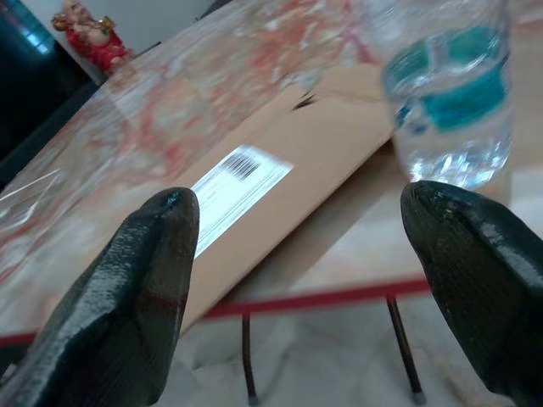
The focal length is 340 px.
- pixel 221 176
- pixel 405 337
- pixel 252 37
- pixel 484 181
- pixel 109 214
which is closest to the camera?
pixel 484 181

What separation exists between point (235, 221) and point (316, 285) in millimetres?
73

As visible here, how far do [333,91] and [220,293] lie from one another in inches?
7.58

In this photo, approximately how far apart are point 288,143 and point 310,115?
0.034m

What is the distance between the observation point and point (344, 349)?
2.848 ft

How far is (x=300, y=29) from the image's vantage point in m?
0.494

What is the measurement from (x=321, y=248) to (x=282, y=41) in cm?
40.5

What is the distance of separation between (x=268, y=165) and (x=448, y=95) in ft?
0.472

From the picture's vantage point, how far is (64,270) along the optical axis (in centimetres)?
33.9

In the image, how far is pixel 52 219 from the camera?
1.554 ft

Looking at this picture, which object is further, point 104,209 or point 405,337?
point 405,337

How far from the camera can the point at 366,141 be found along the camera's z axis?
0.213 metres

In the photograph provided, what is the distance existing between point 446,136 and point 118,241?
0.425 ft

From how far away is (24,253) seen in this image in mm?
435

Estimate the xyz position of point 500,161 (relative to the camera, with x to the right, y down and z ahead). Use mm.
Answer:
(95, -17, 140)

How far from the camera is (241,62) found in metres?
0.532

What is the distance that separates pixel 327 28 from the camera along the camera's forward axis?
1.433ft

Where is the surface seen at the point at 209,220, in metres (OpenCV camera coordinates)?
(-0.043, 0.013, 0.241)

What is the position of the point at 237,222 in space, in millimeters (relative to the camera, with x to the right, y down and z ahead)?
(-21, 13, 222)

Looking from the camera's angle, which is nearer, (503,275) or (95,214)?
(503,275)

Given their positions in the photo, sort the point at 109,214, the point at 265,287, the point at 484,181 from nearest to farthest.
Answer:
1. the point at 484,181
2. the point at 265,287
3. the point at 109,214

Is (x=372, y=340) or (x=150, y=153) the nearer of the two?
(x=150, y=153)

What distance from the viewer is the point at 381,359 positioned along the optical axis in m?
0.818
